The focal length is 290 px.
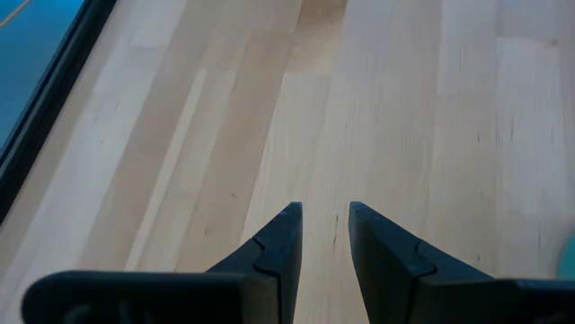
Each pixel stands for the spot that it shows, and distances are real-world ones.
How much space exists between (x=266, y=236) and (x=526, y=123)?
0.879 ft

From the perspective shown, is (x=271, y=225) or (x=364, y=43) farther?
(x=364, y=43)

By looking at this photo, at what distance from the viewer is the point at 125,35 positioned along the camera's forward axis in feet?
1.159

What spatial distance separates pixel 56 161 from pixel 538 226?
0.440 meters

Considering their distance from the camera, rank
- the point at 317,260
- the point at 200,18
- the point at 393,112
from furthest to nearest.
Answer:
the point at 200,18 > the point at 393,112 > the point at 317,260

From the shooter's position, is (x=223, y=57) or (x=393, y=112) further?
(x=223, y=57)

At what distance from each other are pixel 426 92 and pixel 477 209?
111mm

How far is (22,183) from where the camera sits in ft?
0.970

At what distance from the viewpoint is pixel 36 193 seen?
289mm

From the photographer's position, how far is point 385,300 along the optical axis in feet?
0.234

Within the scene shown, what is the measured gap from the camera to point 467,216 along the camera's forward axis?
0.223 metres

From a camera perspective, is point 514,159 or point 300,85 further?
point 300,85

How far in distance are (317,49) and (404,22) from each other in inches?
3.64

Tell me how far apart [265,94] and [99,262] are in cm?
21.5

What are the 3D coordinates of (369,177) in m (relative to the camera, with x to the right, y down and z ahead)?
(0.067, 0.011, 0.245)

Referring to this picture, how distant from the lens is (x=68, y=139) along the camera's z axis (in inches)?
12.11

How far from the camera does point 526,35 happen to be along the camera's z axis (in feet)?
0.881

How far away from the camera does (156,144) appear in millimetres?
290

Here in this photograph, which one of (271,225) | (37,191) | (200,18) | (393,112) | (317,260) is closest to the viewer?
(271,225)

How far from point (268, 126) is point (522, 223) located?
220 millimetres

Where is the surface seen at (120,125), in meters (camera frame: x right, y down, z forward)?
(-0.179, -0.041, 0.305)

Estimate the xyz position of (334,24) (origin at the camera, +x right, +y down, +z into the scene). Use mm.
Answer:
(48, -151, 312)

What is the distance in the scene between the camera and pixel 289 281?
0.074m
